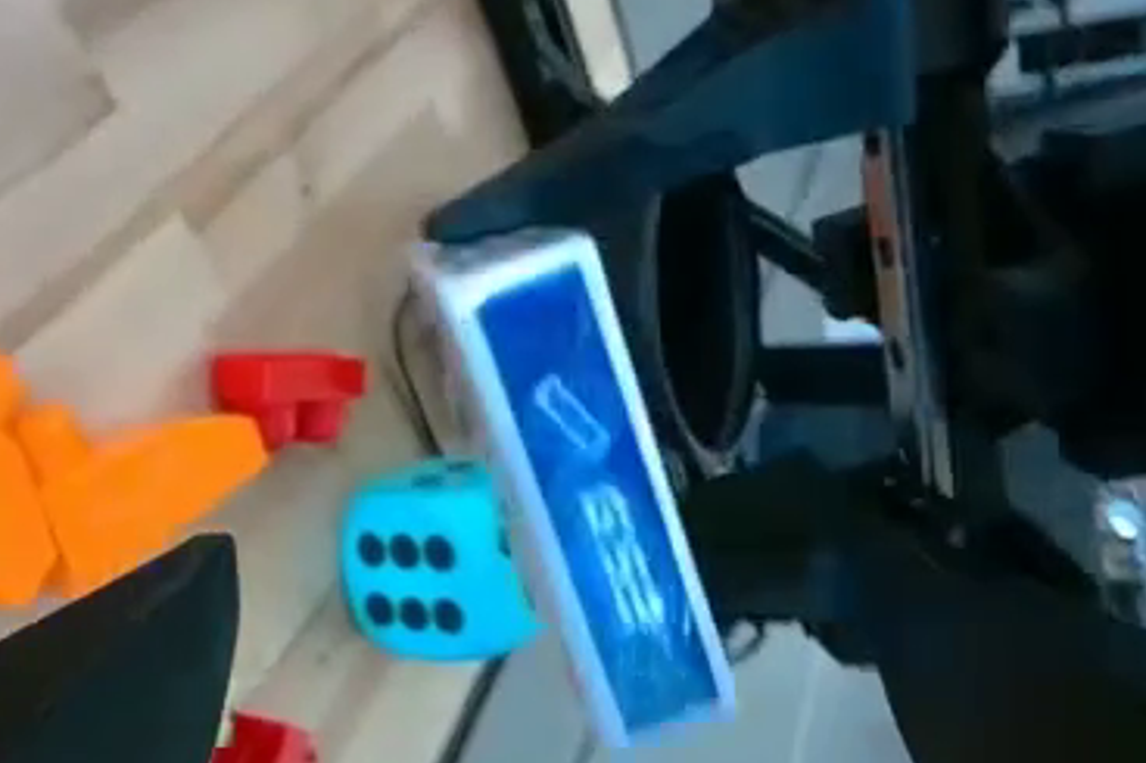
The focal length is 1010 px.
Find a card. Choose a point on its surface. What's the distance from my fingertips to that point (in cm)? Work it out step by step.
Where the fingertips would meet: pixel (563, 572), depth ≈ 11.0 cm
Card: pixel (577, 537), depth ≈ 12.5 cm
Ahead = object depth - fingertip depth = 12.5 - 11.0 = 1.5 cm
Right of the fingertips ≈ 0.3 cm
Down from the fingertips ≈ -0.2 cm
Distance = √(ahead² + right² + down²) = √(1.5² + 0.3² + (-0.2)²) = 1.5 cm
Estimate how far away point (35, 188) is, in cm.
34.5
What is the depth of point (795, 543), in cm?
18.8
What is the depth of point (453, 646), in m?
0.45
